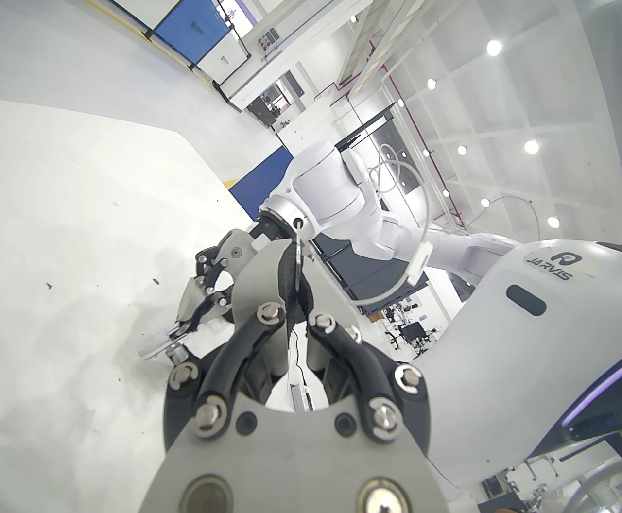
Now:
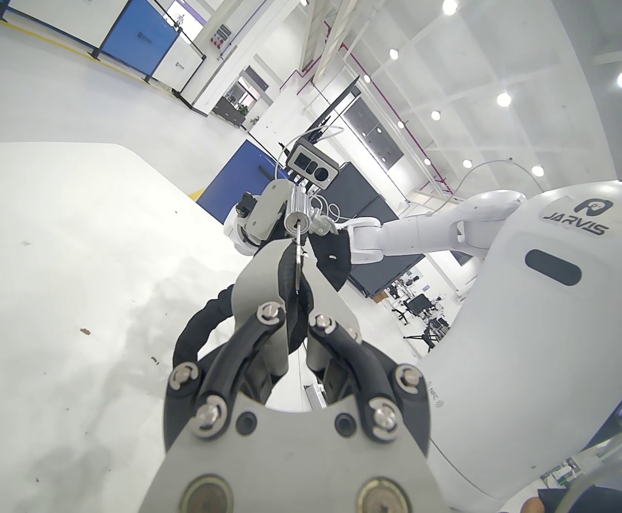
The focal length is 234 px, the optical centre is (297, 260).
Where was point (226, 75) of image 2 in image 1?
[267, 76]
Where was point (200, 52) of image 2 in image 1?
[246, 51]
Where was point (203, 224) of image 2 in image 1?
[233, 213]
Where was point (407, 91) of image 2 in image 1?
[438, 122]
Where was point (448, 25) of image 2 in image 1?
[489, 66]
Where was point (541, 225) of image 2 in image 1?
[523, 266]
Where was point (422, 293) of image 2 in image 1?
[417, 321]
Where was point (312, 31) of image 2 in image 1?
[356, 48]
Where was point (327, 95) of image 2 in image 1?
[359, 112]
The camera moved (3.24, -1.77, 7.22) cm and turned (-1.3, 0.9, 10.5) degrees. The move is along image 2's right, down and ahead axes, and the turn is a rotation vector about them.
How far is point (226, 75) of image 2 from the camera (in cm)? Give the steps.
In image 1: (267, 76)
Lens distortion: too large to triangulate
Depth ≈ 440.0 cm
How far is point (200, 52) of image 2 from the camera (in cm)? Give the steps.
In image 1: (246, 51)
Lens distortion: too large to triangulate
Depth ≈ 414.8 cm
